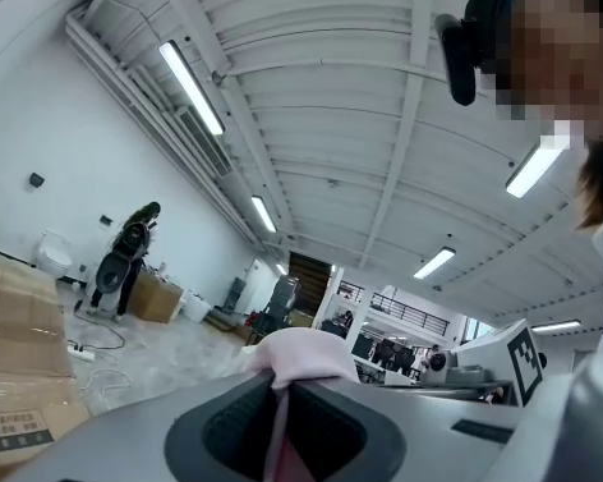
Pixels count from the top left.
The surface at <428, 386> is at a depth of 12.9 centimetres.
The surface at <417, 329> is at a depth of 414.8 centimetres.
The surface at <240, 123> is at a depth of 204.0 centimetres.
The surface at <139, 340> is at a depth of 149.5 centimetres.
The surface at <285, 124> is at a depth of 214.3 centimetres.
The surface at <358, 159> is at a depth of 218.0 centimetres.
